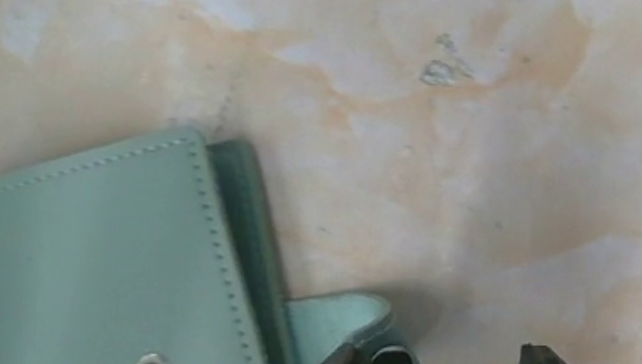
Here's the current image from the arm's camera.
Find the depth of point (152, 75). In meters, please.
=> Measured from the camera, point (152, 75) is 0.192 m away.
Could you tell me how far apart point (298, 19) and point (387, 62) really are? In meters, please.
=> Measured in 3D, the distance from point (298, 19) to point (387, 62) is 0.024 m.
Would you say point (216, 157) sits under 0.08 m away from the camera? True or false?
=> false
i need the depth for point (430, 224)
In meters, please.
=> The distance between the lens and point (430, 224) is 0.168 m.
What distance separates point (430, 224) from point (216, 157)? In meters, please.
=> A straight line from point (430, 224) to point (216, 157) would be 0.054 m long.
What distance separates point (241, 212) from the camera? In meters, please.
=> The image puts point (241, 212) at a depth of 0.180 m.
Give the depth of point (298, 19) relative to the camera. In meters, please.
=> Point (298, 19) has a depth from the camera of 0.179 m.
